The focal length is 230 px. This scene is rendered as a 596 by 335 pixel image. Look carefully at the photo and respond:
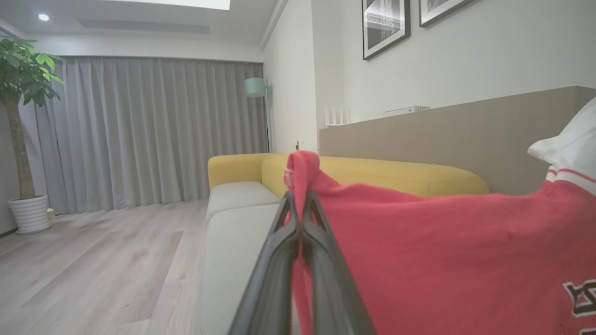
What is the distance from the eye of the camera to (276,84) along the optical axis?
118.31 inches

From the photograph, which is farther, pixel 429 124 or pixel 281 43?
pixel 281 43

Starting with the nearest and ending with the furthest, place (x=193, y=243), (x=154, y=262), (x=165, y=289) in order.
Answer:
1. (x=165, y=289)
2. (x=154, y=262)
3. (x=193, y=243)

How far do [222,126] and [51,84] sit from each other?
220.7 centimetres

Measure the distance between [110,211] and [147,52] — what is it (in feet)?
7.493

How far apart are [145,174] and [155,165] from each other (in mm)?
199

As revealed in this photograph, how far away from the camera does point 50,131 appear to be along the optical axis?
2.838 metres

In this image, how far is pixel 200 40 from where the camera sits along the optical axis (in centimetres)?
331.9

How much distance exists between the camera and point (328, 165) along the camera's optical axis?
3.998 feet

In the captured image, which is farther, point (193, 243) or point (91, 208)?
point (91, 208)

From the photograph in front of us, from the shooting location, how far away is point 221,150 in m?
3.632

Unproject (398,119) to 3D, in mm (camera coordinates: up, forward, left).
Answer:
(279, 1081, -479)

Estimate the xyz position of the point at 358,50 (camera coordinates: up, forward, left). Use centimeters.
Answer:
(99.7, 176.9, -47.3)

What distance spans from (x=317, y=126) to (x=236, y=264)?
1.426 m

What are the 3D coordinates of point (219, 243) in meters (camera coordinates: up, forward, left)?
(-0.296, 1.012, 0.351)

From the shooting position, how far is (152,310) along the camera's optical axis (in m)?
1.101

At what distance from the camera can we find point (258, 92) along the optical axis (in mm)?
3176

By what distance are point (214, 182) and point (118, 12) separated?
2317mm

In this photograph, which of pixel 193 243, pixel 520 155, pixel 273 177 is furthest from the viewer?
pixel 273 177

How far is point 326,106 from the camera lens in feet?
6.407

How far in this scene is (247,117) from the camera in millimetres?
3721

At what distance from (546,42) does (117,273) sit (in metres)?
2.447

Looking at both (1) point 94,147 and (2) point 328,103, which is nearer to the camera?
(2) point 328,103
